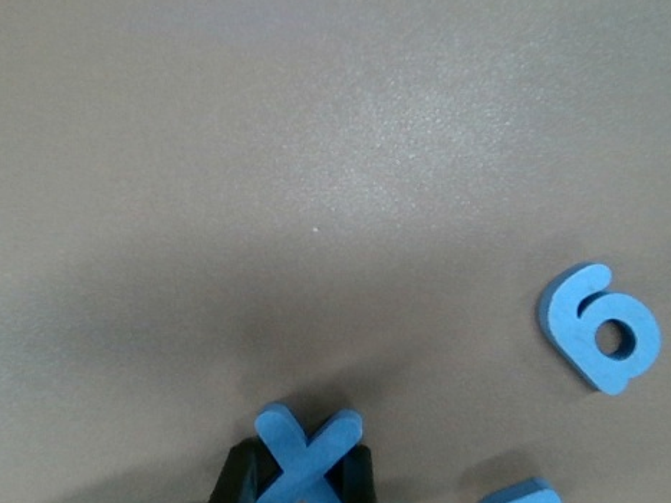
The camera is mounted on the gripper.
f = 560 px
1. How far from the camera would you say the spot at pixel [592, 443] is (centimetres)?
About 15.4 cm from the camera.
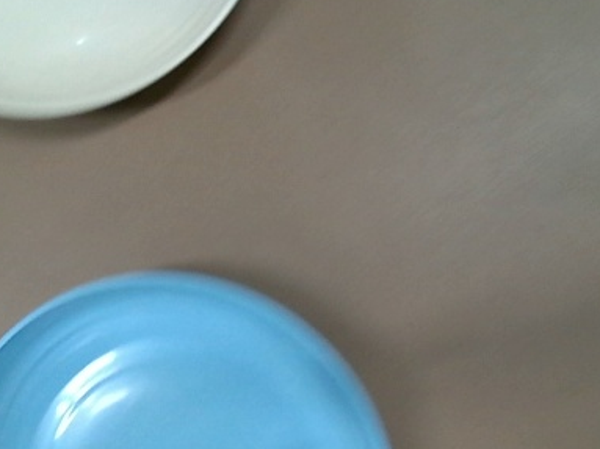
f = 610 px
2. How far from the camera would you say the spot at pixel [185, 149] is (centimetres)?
About 28.3 cm from the camera.
